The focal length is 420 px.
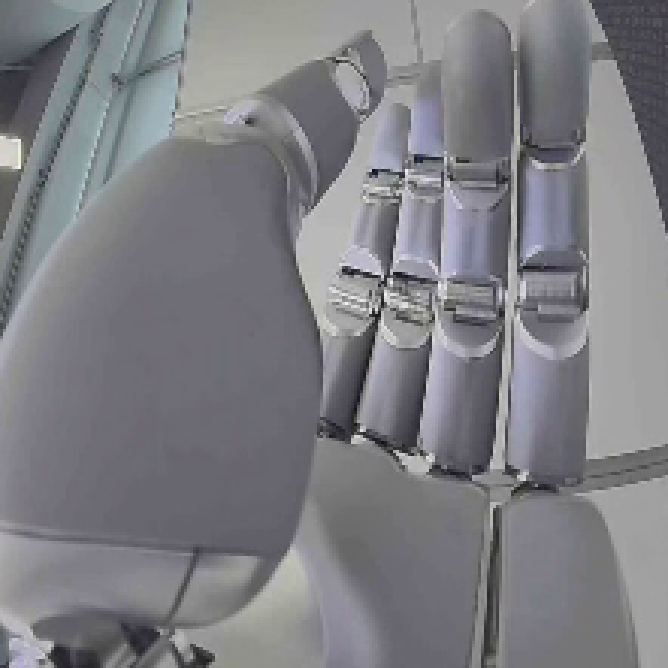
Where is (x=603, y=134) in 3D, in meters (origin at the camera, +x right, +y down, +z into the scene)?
(0.746, -0.380, 0.932)

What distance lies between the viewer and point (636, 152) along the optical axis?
894 millimetres

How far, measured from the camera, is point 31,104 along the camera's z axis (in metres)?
1.508

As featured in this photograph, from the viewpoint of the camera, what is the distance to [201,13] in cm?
144.3

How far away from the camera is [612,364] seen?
2.861 feet

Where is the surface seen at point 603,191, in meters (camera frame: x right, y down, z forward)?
(0.706, -0.249, 0.919)

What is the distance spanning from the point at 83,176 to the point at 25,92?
54.8 cm

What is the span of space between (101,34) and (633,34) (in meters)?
2.238

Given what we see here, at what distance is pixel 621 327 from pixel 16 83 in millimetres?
2693

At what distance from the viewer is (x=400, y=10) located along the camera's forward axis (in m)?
1.134

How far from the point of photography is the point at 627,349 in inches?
34.02

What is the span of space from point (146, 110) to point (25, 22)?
0.722 metres

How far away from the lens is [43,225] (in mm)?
1514

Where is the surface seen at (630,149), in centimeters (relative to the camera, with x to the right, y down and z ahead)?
(81.0, -33.6, 90.3)

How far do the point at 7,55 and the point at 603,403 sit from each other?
2.707 metres

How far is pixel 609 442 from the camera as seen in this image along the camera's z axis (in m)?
0.850

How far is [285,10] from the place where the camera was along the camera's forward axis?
1.286 m
